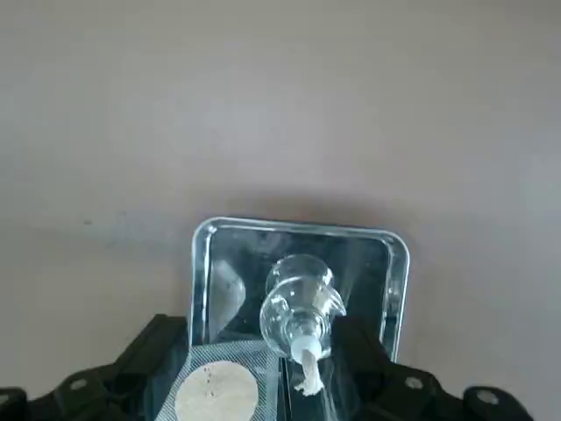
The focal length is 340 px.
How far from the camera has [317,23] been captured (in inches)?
12.28

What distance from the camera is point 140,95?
323mm

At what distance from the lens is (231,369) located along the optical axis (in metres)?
0.34

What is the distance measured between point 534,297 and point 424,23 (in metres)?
0.29

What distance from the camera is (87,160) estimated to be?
0.33 m

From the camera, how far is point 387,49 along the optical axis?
31.4 centimetres

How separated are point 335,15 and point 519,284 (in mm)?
320

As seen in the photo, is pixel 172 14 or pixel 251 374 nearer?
pixel 172 14

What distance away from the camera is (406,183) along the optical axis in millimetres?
329

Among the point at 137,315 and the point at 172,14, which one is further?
the point at 137,315

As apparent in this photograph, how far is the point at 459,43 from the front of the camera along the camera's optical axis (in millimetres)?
312

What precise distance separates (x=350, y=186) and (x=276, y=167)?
0.243 ft

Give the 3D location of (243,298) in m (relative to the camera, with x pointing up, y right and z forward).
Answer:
(-0.086, -0.041, 0.345)

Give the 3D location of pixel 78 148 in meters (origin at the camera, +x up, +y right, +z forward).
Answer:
(0.064, -0.201, 0.330)

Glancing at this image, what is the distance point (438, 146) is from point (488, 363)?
0.760ft

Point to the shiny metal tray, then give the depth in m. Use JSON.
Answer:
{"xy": [298, 230], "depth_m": 0.335}

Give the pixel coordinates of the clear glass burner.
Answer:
[298,303]

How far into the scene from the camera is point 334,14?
311mm
